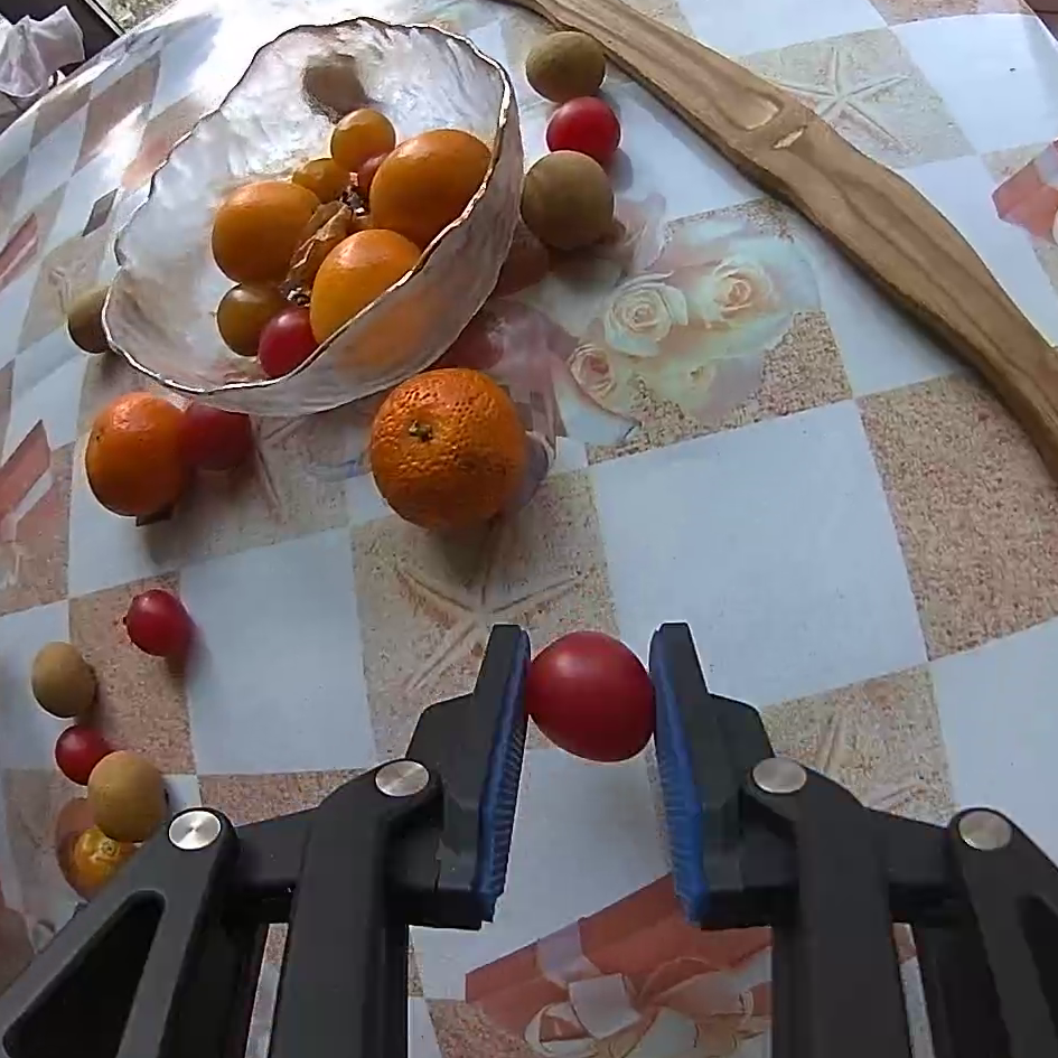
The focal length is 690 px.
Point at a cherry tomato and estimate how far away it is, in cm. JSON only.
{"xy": [587, 127], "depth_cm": 17.7}
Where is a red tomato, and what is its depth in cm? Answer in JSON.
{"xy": [587, 682], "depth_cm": 10.5}
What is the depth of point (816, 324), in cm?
16.1
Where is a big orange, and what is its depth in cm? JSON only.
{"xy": [449, 445], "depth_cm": 14.3}
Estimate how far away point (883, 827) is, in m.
0.068
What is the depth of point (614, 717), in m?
0.104
